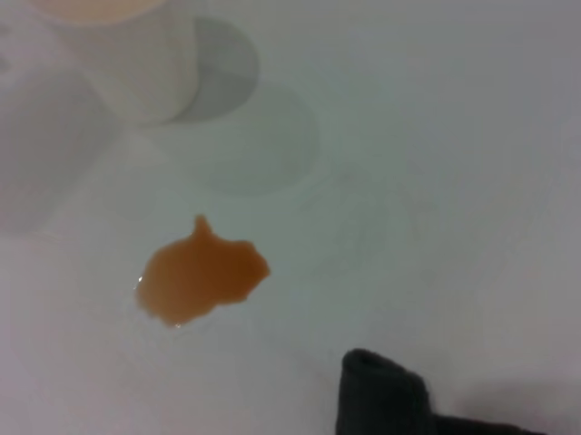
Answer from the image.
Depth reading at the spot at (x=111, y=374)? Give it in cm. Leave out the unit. 24.8
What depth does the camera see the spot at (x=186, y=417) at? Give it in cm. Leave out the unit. 23.9
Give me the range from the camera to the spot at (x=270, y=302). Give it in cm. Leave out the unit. 26.1
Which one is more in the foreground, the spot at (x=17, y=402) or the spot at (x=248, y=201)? spot at (x=17, y=402)
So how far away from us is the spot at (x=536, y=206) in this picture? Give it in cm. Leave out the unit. 27.9
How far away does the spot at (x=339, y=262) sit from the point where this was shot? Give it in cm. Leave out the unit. 26.9
